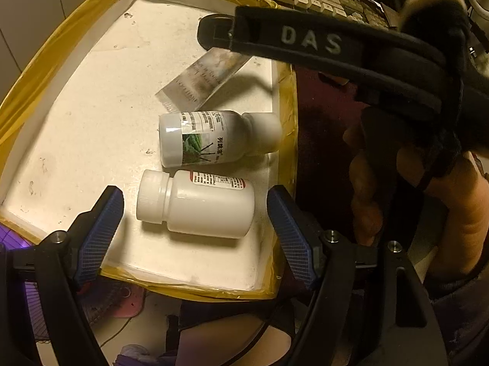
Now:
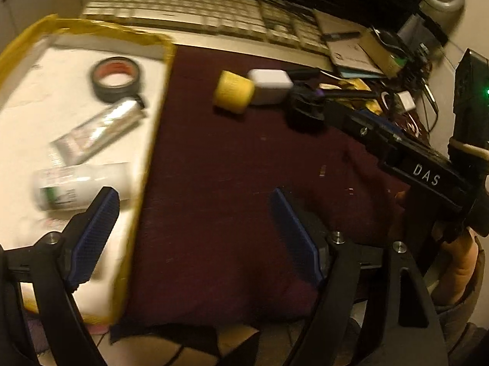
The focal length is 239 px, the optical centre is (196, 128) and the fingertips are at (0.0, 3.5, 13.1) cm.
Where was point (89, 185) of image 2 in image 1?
[236, 134]
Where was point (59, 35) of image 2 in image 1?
out of view
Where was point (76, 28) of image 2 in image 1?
out of view
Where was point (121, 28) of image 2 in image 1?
out of view
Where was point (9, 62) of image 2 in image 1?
[98, 4]
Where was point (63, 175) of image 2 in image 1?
[204, 121]
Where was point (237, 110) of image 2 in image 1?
[344, 79]
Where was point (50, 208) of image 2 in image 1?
[188, 161]
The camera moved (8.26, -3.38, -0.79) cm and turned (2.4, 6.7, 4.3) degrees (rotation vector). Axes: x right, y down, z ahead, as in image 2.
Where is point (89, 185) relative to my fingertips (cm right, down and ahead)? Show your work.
In image 1: (236, 134)
Lens distortion: too large to triangulate
Depth by eye ≈ 15.0 cm
Right of the camera ≈ -7.4 cm
Down from the camera ≈ 4.0 cm
Offset = (right, down, depth) − fingertips = (-7.4, 4.0, 15.0) − (0.0, 3.5, 13.1) = (-7.4, 0.5, 1.9) cm
If I closed now, would that point be between the fingertips? no
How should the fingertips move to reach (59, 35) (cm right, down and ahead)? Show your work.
In image 1: out of view, so can't triangulate
Depth by eye ≈ 25.3 cm
Right of the camera ≈ -17.6 cm
Down from the camera ≈ -11.9 cm
Offset = (right, down, depth) − fingertips = (-17.6, -11.9, 25.3) − (0.0, 3.5, 13.1) = (-17.6, -15.4, 12.2) cm
If I closed now, would that point be between the fingertips? no
